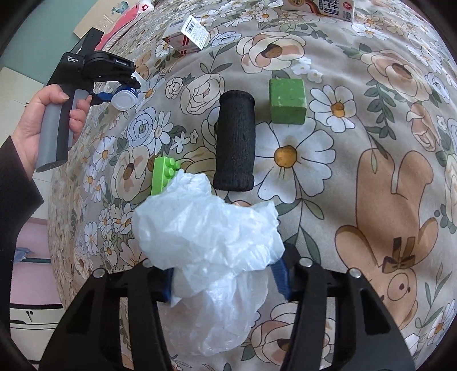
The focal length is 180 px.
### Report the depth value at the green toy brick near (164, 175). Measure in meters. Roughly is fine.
About 0.17 m

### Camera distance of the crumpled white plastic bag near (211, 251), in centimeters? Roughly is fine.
About 8 cm

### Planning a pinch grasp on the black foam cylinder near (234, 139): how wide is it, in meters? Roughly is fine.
About 0.03 m

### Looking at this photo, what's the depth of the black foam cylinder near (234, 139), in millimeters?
About 130 mm

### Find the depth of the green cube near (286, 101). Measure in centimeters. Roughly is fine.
About 12 cm

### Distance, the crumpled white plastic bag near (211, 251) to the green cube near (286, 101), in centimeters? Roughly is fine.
About 12 cm

